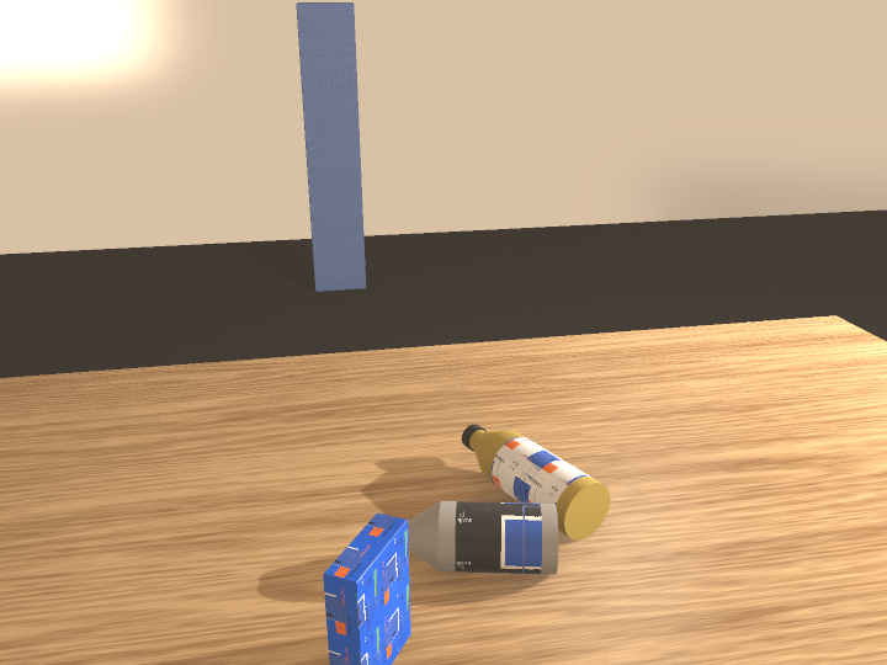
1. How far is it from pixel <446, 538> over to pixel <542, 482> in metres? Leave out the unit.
0.136
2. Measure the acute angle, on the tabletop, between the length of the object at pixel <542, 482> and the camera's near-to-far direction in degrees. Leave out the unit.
34
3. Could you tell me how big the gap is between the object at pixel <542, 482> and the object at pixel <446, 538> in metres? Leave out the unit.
0.007
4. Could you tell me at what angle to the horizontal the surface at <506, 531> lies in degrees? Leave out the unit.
45
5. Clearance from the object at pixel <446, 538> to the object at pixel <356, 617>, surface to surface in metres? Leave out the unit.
0.069
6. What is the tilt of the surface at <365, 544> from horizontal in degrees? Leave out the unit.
0
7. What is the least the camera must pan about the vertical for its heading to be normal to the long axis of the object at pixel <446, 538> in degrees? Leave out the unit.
3
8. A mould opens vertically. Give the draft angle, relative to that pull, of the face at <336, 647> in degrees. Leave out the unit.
0
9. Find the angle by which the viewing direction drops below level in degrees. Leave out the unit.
21
